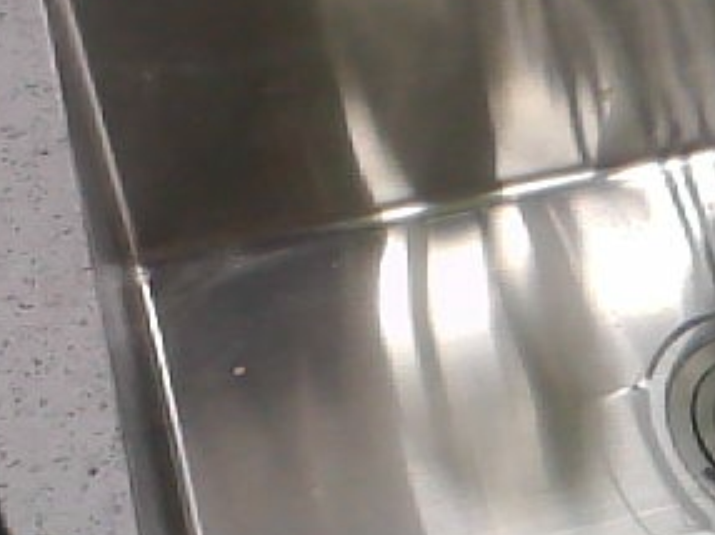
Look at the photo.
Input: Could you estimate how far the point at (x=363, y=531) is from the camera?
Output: About 52.4 centimetres from the camera.
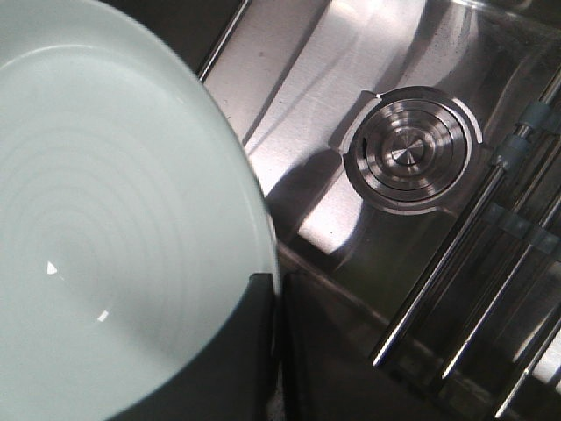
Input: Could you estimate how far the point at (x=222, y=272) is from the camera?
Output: About 13.8 centimetres from the camera.
